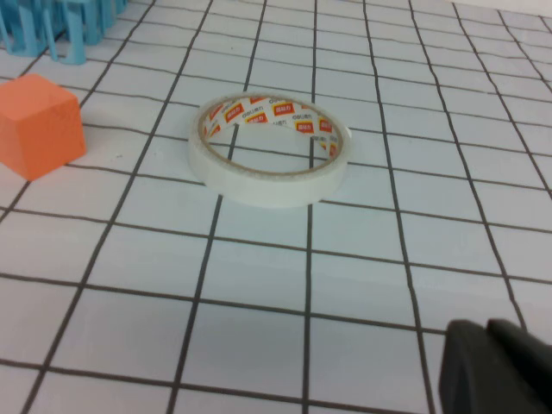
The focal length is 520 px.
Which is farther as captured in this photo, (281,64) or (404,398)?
(281,64)

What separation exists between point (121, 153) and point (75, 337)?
131 mm

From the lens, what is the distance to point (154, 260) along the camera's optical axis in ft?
0.84

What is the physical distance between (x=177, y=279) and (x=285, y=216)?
7.6 cm

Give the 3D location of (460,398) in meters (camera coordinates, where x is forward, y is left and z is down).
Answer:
(0.098, -0.035, 0.034)

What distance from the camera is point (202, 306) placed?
241 mm

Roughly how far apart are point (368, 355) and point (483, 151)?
21.0 cm

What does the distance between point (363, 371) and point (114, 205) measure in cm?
15.5

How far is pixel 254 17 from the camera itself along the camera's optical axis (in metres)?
0.50

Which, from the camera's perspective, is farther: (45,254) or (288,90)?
(288,90)

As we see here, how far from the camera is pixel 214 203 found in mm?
295

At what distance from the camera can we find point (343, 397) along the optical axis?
21.8 cm

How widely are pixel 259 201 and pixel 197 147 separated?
0.05 meters

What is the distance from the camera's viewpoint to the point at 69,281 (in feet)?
0.79

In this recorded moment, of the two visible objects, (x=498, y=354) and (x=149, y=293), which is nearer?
(x=498, y=354)

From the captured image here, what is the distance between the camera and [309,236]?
28.6 cm

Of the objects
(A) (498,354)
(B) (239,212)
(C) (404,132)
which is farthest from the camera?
(C) (404,132)

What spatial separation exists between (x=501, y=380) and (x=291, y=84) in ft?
1.16

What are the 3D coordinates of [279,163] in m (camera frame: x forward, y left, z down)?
(0.332, -0.006, -0.032)

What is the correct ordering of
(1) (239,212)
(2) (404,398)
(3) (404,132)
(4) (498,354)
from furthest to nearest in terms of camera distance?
(3) (404,132) → (1) (239,212) → (2) (404,398) → (4) (498,354)

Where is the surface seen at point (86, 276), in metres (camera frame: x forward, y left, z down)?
(0.245, 0.085, 0.030)

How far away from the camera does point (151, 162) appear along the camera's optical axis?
1.034 ft

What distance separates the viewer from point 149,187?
0.30m
